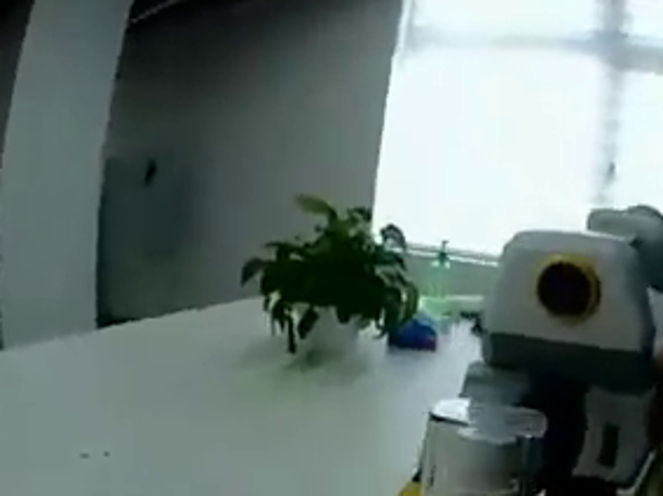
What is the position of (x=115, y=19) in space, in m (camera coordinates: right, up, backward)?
(-1.466, 1.472, -2.747)

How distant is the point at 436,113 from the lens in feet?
8.258

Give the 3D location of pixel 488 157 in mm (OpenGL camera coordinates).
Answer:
(769, 468, -2383)

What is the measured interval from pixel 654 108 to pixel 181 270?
2.987 m

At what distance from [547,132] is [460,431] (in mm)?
2439

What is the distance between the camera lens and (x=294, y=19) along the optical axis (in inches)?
115.26

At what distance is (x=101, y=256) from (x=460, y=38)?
9.948 ft

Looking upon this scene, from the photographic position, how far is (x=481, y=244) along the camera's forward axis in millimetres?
2410

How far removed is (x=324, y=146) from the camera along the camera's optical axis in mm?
2796

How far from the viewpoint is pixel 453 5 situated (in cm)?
246.8

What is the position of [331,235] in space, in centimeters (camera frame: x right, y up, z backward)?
(-0.1, 2.8, -109.7)

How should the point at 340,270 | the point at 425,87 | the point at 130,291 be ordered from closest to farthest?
the point at 340,270 < the point at 425,87 < the point at 130,291

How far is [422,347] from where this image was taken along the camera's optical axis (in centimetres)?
123.5

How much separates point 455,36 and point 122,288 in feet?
9.469

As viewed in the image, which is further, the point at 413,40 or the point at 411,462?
the point at 413,40

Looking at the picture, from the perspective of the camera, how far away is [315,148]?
9.262 feet

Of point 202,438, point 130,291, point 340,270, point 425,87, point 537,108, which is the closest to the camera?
point 202,438

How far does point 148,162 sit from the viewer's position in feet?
11.360

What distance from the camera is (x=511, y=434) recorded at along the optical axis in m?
0.098

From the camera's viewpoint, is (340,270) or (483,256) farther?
(483,256)

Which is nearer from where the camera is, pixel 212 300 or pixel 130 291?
pixel 212 300

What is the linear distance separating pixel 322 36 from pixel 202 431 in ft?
8.627

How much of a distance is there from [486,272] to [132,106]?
2.950 metres
